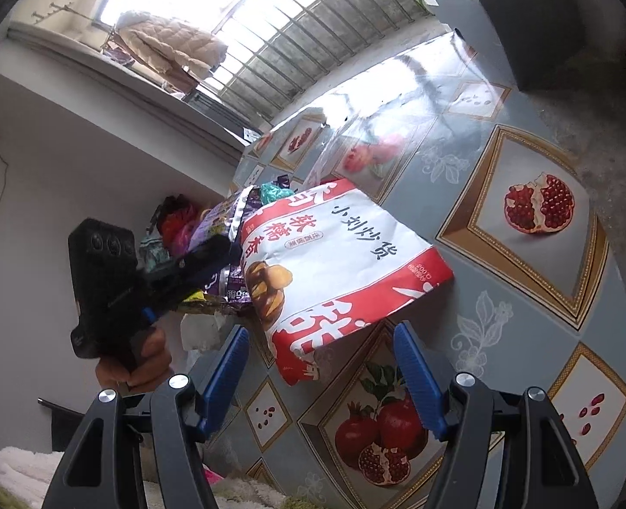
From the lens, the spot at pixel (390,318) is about 198 millimetres away.
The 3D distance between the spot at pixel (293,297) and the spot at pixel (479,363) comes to 132 millimetres.
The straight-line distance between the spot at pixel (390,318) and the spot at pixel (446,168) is 141 millimetres.
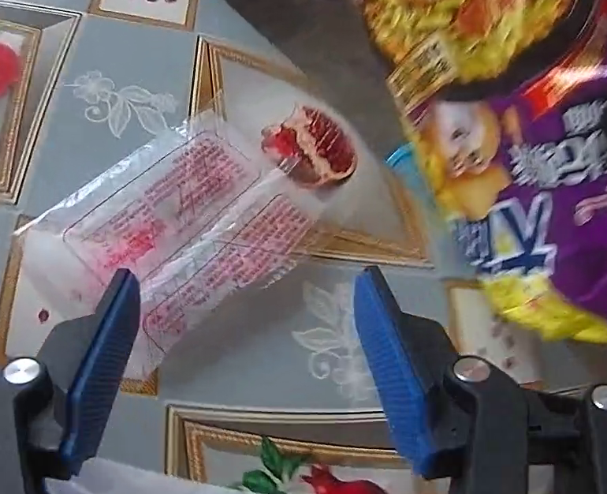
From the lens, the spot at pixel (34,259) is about 178 millimetres away.
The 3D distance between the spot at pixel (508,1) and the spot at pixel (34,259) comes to 219 millimetres.
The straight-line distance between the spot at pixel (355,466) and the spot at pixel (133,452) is 91 millimetres.
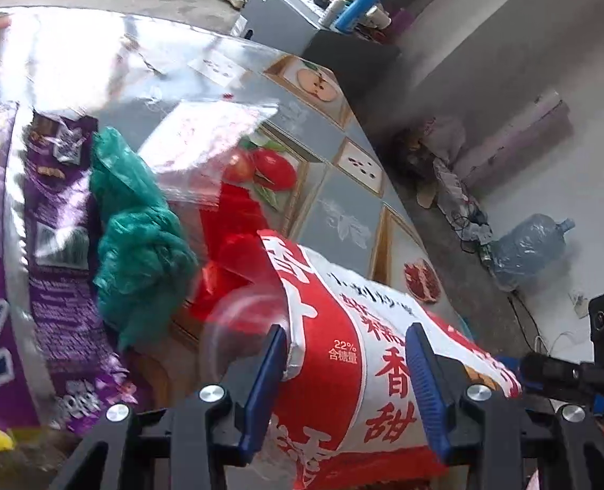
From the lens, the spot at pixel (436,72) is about 1154 millimetres away.
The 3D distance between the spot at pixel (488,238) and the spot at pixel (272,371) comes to 1517 millimetres.
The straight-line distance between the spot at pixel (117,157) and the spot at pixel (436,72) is 1377 millimetres.
